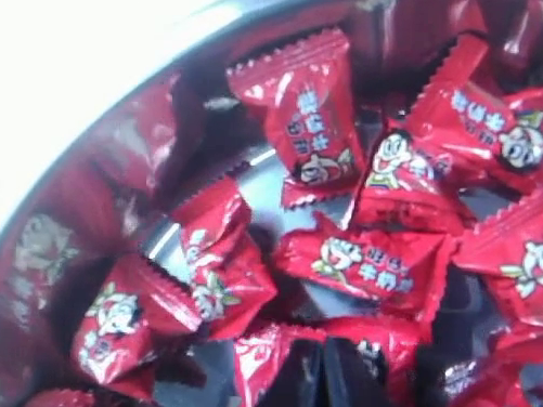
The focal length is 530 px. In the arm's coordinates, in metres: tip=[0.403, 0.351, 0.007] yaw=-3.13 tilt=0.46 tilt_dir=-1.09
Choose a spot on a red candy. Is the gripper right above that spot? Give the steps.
Red candy: pixel (376, 341)
Where the gripper would land: (330, 370)
Offset right in the picture: about 0.011 m
Offset up in the picture: about 0.008 m
Picture right, in the arm's axes = (cos(yaw), sin(yaw)) = (cos(-3.13), sin(-3.13)) = (-1.000, -0.012)
Picture up, in the arm's axes = (-sin(yaw), cos(yaw)) = (0.012, -1.000)
Move = offset right * picture right + offset up * picture up = 0.011 * (-1.000, -0.012) + 0.008 * (0.012, -1.000) = (-0.011, -0.008) m
Target = tip + move = (0.403, 0.351) + (-0.011, -0.008) = (0.392, 0.343) m
Length of the move = sqrt((-0.011)^2 + (-0.008)^2) = 0.014 m
Lined up (within 0.02 m)? 0.014 < 0.02, so yes
